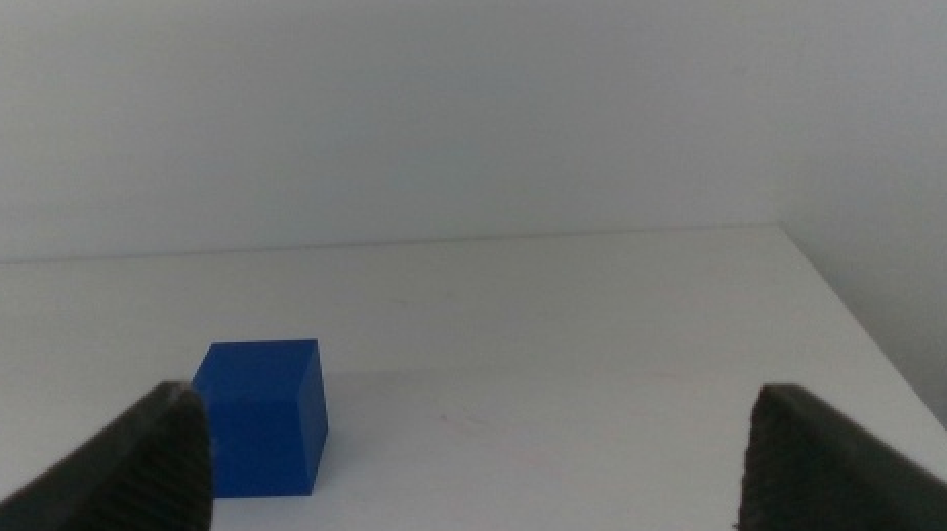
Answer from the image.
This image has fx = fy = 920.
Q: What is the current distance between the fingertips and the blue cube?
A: about 0.290 m
